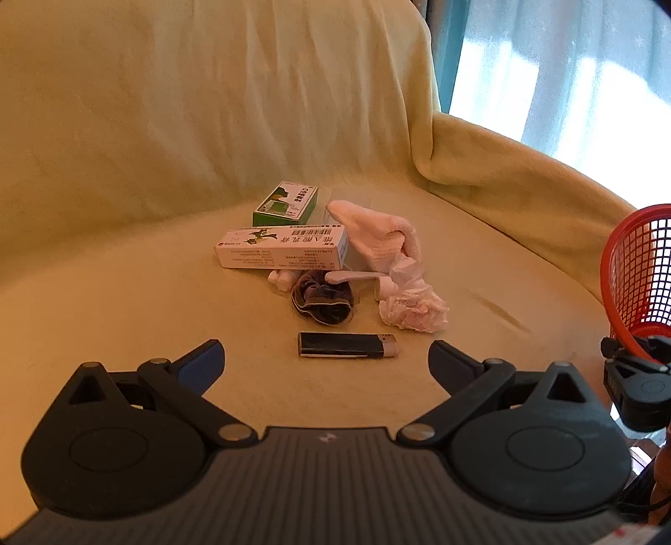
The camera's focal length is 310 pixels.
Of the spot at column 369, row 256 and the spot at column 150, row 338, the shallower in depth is the spot at column 150, row 338.
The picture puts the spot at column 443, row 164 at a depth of 597 millimetres.
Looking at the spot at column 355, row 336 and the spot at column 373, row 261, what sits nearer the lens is the spot at column 355, row 336.
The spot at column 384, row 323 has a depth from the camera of 281 millimetres.
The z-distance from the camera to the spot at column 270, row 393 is 205 millimetres.
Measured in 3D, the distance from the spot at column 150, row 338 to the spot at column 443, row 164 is 591 millimetres.
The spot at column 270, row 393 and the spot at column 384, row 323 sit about 123 millimetres from each other.
